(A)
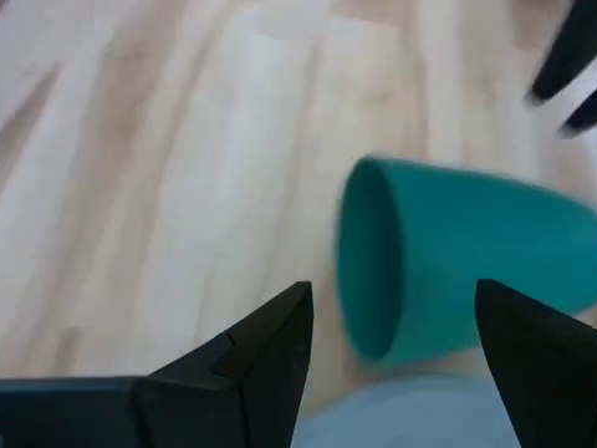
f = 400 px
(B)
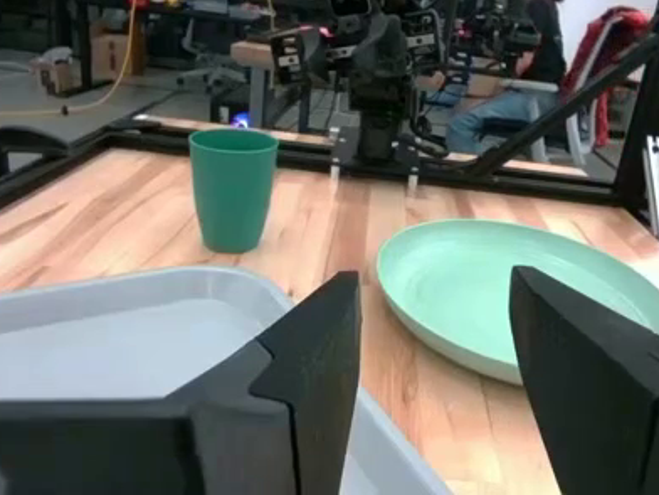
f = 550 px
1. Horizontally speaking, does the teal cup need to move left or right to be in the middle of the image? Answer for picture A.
Left
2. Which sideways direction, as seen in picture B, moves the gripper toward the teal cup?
Left
